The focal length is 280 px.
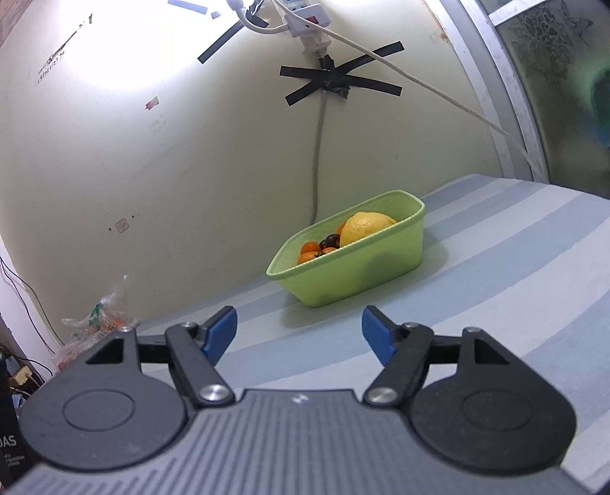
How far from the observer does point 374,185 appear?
47.9 centimetres

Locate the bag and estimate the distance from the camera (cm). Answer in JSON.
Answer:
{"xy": [99, 323], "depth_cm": 52.2}

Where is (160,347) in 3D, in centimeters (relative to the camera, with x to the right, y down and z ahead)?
(-4.7, 3.4, 8.1)

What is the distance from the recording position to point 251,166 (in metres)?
0.475

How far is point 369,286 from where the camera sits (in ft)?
0.877

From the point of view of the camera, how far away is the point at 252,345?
28.7cm

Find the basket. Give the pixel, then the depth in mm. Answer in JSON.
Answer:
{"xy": [361, 274], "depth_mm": 256}

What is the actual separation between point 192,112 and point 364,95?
309mm

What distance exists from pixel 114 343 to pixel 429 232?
13.03 inches

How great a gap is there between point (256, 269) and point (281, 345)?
0.285 m

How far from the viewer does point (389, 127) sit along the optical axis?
447mm

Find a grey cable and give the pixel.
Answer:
(316,159)

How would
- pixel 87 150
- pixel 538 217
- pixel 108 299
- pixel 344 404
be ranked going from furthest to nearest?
1. pixel 108 299
2. pixel 87 150
3. pixel 538 217
4. pixel 344 404

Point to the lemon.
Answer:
(366, 227)

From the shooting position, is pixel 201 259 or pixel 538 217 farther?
pixel 201 259

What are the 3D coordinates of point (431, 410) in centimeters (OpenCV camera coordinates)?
(2.7, 3.5, 4.7)

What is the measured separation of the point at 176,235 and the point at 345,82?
1.392ft

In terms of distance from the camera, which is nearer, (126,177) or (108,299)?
(126,177)

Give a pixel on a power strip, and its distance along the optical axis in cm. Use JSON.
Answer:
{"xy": [305, 15], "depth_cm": 32.7}

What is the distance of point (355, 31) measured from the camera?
0.392 meters

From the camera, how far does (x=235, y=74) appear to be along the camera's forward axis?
0.423m

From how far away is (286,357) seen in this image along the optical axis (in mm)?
237
